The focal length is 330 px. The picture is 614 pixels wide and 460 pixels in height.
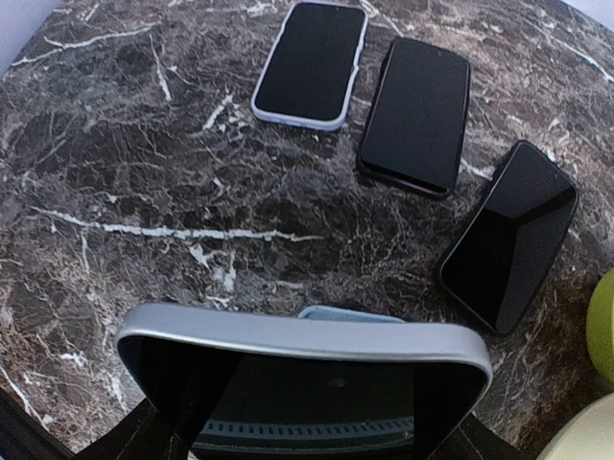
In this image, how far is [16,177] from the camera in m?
0.262

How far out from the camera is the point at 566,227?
0.198m

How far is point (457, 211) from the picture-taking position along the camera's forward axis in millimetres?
220

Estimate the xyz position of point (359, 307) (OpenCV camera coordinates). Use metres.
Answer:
(0.040, 0.050, 0.208)

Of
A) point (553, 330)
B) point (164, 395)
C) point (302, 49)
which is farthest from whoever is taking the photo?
point (302, 49)

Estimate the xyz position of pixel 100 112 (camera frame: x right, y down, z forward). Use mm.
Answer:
(-196, -117, 271)

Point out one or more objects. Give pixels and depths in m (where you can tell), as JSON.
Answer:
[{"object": "white-edged phone", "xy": [312, 62], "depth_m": 0.251}, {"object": "bench", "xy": [126, 192], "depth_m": 0.243}, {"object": "light blue phone case", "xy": [336, 312]}]

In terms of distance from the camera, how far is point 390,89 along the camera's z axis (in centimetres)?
24.0

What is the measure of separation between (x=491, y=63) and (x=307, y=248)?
0.258 meters

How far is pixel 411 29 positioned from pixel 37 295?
0.432m

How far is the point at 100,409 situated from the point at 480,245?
305 mm

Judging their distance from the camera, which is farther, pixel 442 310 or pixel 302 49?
pixel 302 49

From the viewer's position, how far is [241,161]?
0.242 metres

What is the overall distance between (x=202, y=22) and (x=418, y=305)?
0.340m

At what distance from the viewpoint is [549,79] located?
0.822ft

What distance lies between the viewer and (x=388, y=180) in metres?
0.224

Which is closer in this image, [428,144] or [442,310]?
[442,310]

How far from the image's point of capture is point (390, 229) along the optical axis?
22.0 centimetres
